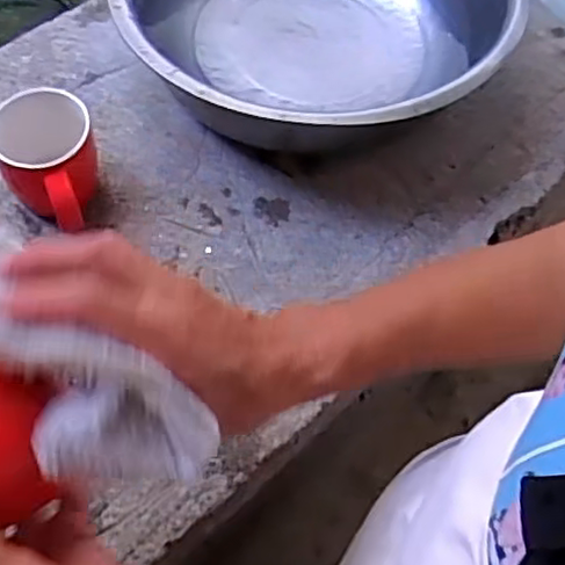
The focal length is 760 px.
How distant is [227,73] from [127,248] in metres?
0.356

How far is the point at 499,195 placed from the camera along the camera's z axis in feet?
2.188

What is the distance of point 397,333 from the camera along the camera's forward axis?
15.38 inches

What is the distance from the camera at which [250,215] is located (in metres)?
0.644

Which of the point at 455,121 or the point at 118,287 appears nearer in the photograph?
the point at 118,287

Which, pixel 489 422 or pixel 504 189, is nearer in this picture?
pixel 489 422

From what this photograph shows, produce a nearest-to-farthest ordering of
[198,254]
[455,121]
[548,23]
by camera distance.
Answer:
[198,254], [455,121], [548,23]

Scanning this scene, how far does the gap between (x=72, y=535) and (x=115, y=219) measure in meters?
0.296

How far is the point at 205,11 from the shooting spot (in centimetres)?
70.3

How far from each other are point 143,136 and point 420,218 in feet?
0.850

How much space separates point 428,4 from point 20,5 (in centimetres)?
154.8

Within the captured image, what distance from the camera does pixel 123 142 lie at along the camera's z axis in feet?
2.204

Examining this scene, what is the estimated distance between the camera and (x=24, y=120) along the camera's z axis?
578 millimetres

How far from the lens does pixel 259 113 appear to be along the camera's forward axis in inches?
21.92

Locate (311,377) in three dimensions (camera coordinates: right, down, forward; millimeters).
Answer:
(14, 45, 375)

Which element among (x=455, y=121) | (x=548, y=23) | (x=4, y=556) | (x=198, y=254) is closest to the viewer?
(x=4, y=556)

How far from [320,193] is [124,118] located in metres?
0.196

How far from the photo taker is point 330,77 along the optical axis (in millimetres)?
689

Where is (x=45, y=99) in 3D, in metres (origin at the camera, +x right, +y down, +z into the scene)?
(-0.189, -0.146, 0.583)

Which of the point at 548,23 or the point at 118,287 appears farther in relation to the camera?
the point at 548,23

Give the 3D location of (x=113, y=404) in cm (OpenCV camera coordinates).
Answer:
(-7.1, 5.0, 32.2)

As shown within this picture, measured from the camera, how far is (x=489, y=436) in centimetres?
35.6

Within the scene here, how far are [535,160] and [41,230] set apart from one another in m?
0.443
